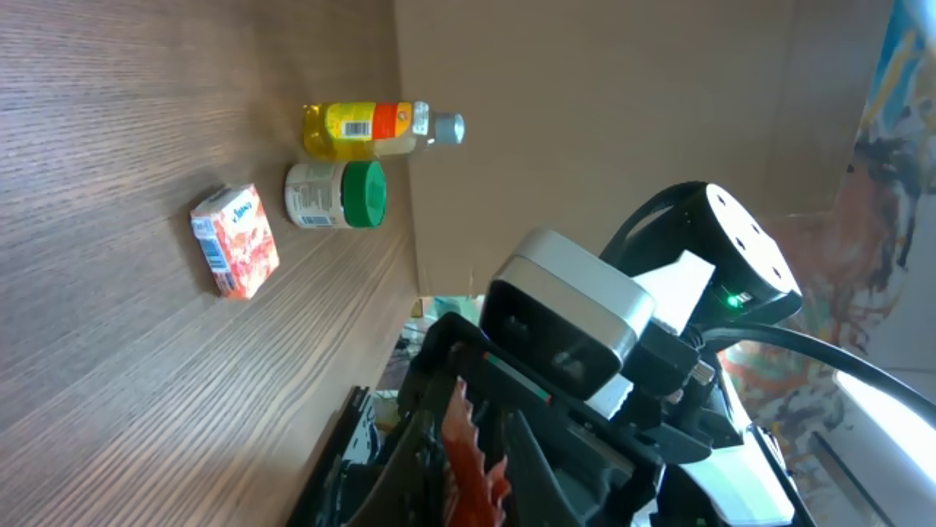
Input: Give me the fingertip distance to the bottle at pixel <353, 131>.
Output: About 43.9 cm.
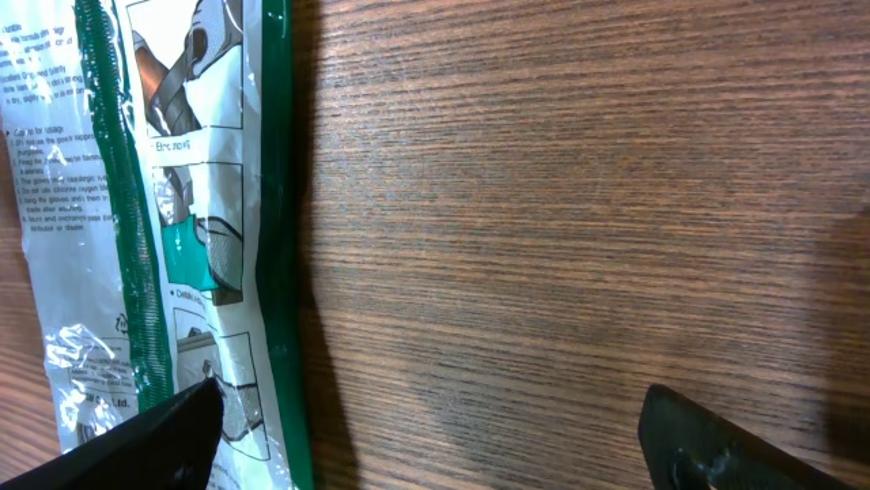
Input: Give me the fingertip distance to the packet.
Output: About 12.3 cm.
